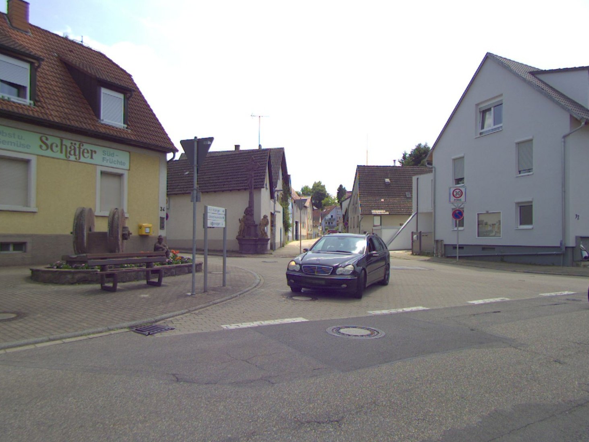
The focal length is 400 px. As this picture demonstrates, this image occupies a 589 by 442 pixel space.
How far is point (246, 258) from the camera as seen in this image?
727 inches

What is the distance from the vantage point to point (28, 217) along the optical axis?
1259 cm

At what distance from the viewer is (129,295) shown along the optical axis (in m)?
7.57

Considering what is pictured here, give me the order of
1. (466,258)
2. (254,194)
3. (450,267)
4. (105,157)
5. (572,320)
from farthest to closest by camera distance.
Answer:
(254,194) > (466,258) > (450,267) > (105,157) > (572,320)

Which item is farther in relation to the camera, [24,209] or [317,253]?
[24,209]

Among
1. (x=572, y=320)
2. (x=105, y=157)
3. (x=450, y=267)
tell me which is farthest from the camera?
(x=450, y=267)

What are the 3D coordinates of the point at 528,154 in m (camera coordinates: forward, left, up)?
(21.14, -11.82, 3.22)

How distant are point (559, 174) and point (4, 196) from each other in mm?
22867

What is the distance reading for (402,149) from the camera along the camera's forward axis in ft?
218

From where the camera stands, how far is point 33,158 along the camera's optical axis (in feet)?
41.9

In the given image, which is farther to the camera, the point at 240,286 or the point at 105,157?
the point at 105,157

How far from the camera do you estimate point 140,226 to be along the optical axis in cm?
1597

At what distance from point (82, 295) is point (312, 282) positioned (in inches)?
182

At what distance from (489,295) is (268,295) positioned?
211 inches

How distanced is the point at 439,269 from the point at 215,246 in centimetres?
1536

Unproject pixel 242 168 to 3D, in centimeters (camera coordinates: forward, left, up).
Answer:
(2690, 358, 340)

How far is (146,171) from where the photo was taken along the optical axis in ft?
54.2

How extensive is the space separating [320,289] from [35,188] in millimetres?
10310

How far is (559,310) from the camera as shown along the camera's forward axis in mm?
7750

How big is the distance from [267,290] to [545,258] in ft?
55.9

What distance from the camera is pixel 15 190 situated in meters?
12.4

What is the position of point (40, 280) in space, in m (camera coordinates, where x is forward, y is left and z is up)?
(9.15, 6.14, -1.38)
